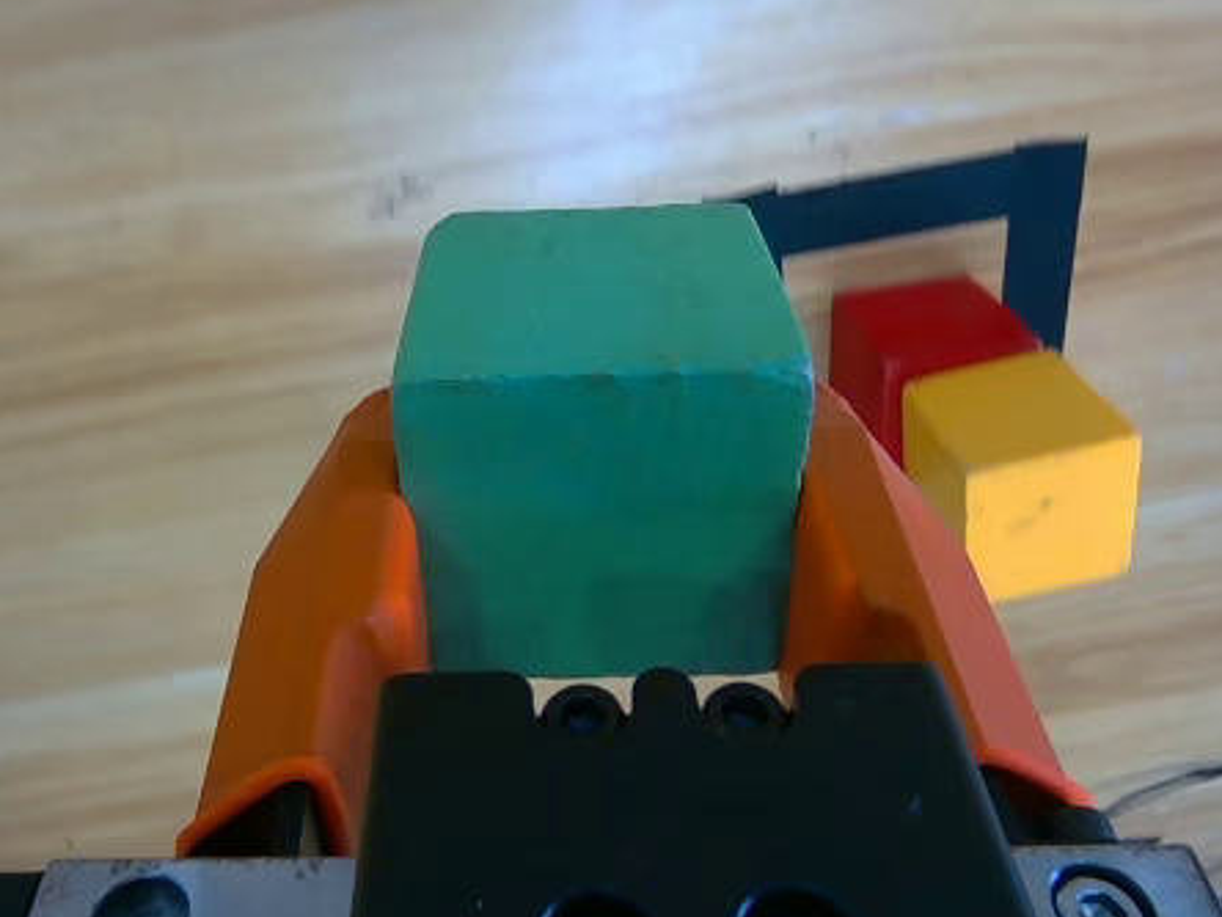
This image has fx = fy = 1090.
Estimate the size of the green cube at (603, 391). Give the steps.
Actual span ≈ 5.2 cm
Endpoints: (598, 210), (612, 673)
Span in pixels = √((612 − 598)² + (673 − 210)²) = 463 px
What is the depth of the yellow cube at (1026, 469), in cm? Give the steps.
Actual span ≈ 5.4 cm
Endpoints: (1002, 358), (1052, 587)
Span in pixels = √((1052 − 1002)² + (587 − 358)²) = 234 px
Distance = focal length × actual span / span in pixels = 1090 × 5.4 / 234 = 25.2 cm
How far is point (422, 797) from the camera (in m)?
0.070
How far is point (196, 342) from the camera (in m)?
0.290
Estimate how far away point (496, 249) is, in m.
0.124
